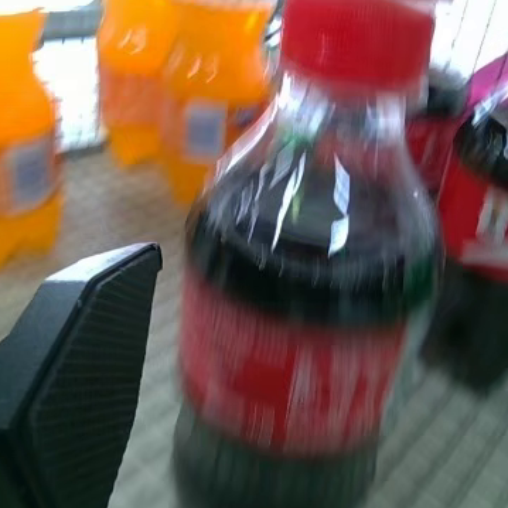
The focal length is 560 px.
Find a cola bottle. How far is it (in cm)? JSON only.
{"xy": [304, 275], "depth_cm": 11.9}
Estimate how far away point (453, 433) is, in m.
0.218
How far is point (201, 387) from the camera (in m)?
0.146
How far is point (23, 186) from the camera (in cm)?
24.7
